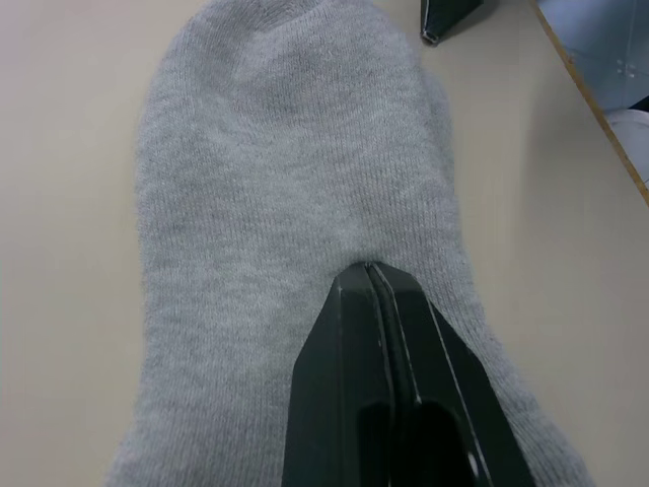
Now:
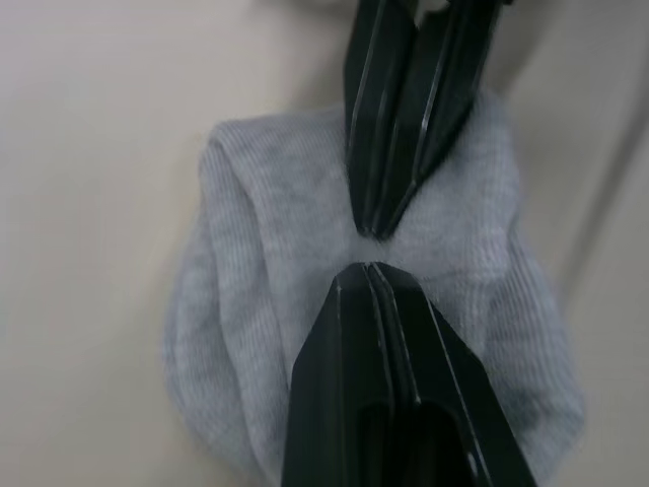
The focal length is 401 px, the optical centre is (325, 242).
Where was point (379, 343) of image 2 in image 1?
on the gripper
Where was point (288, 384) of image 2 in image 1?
moved
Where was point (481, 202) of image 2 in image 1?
hidden
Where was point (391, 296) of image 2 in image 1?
on the gripper
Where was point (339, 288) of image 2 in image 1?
on the gripper
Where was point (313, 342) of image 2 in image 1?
on the gripper
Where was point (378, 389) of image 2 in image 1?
on the gripper
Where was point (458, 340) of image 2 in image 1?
on the gripper
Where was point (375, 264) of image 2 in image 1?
on the gripper
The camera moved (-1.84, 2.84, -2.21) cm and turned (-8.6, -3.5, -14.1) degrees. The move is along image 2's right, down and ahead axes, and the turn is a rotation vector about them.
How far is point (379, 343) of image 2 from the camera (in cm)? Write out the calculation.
Match in image 1: it moves with the camera, so can't triangulate
Estimated depth ≈ 6.5 cm
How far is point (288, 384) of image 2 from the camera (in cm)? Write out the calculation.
Match in image 1: it moved, so can't triangulate
Estimated depth ≈ 7.7 cm
